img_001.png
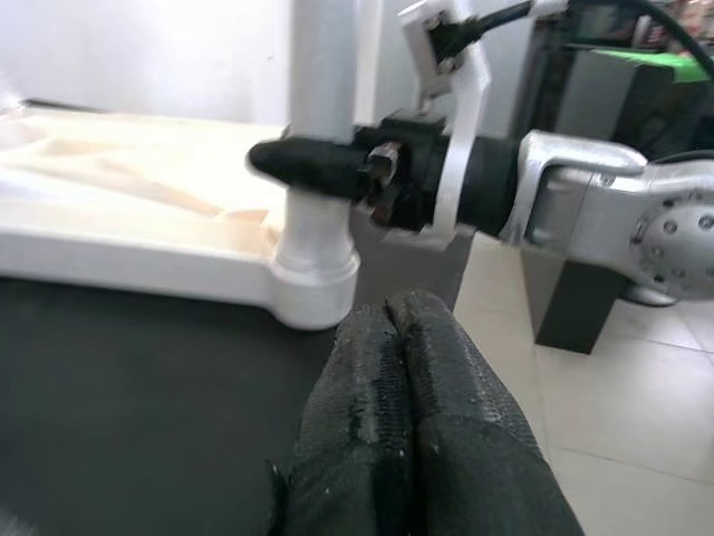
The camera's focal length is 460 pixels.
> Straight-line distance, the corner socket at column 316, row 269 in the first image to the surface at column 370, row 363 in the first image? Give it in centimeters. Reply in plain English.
Just about 22.8 cm.
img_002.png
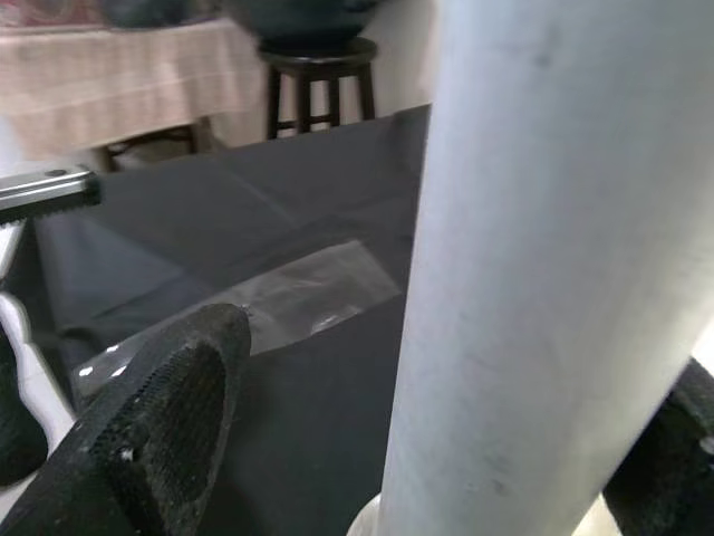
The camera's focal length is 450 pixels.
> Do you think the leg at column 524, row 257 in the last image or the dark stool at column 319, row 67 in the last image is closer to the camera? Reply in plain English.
Closer: the leg
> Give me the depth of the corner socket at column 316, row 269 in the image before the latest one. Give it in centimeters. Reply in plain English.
Maybe 29.4 cm.
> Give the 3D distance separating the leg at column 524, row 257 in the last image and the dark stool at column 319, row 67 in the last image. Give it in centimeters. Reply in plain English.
Around 85.9 cm.
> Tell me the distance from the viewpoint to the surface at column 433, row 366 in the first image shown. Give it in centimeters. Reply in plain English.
Maybe 6.8 cm.
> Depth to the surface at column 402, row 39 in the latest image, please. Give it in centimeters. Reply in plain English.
Roughly 91.6 cm.
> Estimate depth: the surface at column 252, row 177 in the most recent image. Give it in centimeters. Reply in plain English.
40.1 cm or so.
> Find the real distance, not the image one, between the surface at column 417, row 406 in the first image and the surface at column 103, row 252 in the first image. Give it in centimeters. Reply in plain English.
Looks like 31.7 cm.
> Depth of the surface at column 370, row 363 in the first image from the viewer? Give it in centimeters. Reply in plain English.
Approximately 6.8 cm.
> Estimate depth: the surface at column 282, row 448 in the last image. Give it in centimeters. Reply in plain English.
That's 21.3 cm.
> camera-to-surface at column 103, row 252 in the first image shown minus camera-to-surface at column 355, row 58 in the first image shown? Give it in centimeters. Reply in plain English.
Depth difference is 8.8 cm.
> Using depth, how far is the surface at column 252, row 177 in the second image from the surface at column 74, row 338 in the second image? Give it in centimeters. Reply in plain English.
approx 20.1 cm
